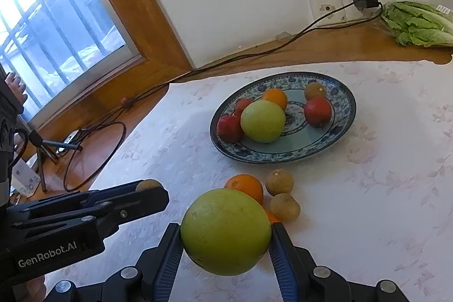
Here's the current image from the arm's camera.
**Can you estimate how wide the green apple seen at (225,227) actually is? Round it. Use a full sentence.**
A grasp on the green apple seen at (225,227) requires a jaw opening of about 4 centimetres.

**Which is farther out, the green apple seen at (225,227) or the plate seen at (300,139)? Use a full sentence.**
Seen from the camera, of the green apple seen at (225,227) and the plate seen at (300,139) the further one is the plate.

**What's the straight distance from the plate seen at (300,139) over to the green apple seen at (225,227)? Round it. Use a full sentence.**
The plate seen at (300,139) and the green apple seen at (225,227) sit about 17 centimetres from each other.

